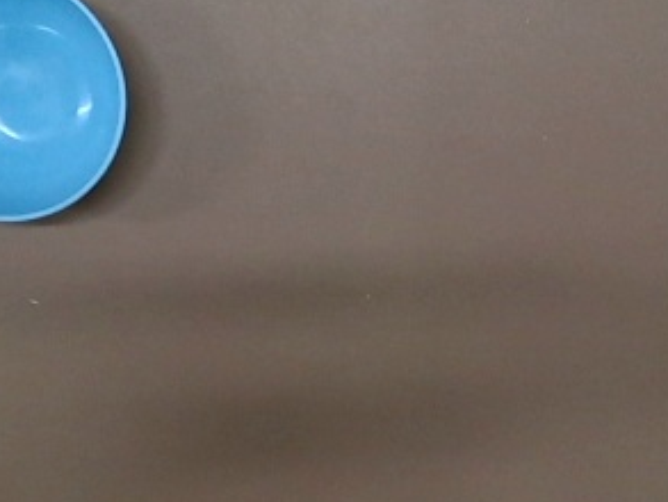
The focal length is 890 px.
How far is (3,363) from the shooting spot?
0.555 metres

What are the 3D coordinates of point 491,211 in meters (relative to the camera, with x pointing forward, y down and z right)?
(0.543, -0.024, 0.097)

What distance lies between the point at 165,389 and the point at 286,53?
0.723 feet

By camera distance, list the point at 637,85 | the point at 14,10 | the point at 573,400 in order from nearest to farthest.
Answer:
the point at 14,10, the point at 637,85, the point at 573,400

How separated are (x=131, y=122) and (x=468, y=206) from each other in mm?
209

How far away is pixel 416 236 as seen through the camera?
0.545 metres

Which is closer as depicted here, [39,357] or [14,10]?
[14,10]

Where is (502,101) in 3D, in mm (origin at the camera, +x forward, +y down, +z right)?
(532, -89, 101)

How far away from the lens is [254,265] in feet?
1.793

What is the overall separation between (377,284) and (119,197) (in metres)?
0.165

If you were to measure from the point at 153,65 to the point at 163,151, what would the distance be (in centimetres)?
5.0

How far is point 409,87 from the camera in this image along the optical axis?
52.9 cm

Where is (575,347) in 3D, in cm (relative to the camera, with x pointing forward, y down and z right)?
(55.9, 6.2, 15.5)

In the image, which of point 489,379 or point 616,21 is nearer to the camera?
point 616,21

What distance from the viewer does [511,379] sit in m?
0.562

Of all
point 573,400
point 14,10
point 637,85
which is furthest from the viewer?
point 573,400

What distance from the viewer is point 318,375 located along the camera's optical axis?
0.559 meters

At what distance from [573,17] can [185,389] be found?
1.076 ft

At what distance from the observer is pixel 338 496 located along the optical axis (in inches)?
22.61

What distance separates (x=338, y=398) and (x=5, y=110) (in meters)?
0.264

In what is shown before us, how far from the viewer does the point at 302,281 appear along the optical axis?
549mm

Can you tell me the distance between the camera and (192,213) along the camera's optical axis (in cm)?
54.0

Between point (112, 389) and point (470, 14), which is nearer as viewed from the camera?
point (470, 14)
